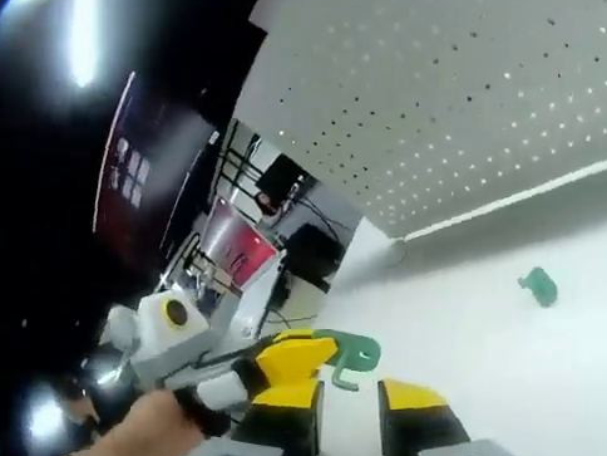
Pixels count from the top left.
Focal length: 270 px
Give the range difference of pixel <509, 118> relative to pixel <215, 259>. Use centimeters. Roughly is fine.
-74 cm
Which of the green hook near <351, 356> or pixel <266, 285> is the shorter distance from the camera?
the green hook near <351, 356>
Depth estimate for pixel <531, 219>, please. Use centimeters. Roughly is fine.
23 cm
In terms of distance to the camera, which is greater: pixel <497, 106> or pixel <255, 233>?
pixel <255, 233>
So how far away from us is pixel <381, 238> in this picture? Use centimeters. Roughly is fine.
54 cm
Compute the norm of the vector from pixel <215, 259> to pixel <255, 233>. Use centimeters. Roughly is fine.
32 cm
